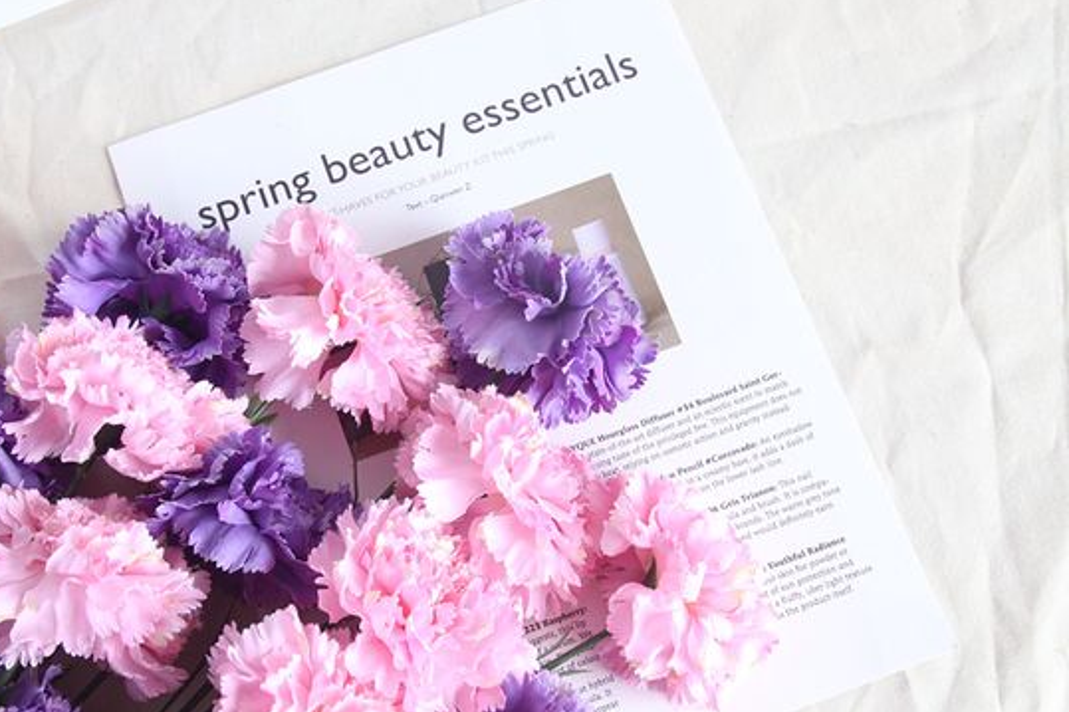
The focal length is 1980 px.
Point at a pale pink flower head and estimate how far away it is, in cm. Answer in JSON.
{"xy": [72, 584], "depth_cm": 57.8}
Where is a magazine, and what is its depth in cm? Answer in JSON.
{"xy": [677, 248], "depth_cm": 73.8}
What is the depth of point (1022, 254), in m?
0.743
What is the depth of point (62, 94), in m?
0.761
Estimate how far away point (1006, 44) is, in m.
0.763
